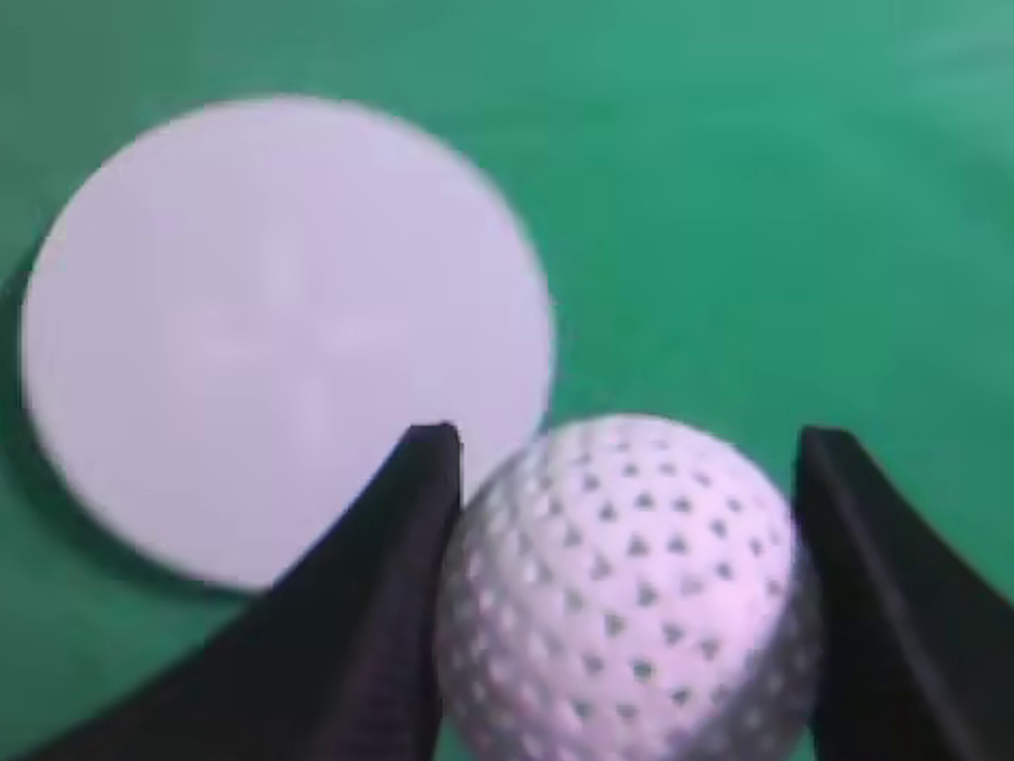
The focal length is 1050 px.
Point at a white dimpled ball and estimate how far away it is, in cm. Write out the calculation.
Pixel: (630, 607)
Edges: (441, 600), (815, 600)
Span in the image = 815 - 441 = 374 px
Real span ≈ 3.5 cm
Distance from the camera = focal length × real span / span in the image = 1050 × 3.5 / 374 = 9.8 cm
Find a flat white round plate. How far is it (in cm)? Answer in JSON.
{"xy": [282, 329], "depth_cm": 25.9}
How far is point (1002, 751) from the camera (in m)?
0.063
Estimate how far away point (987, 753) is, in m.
0.063
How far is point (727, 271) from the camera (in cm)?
26.0
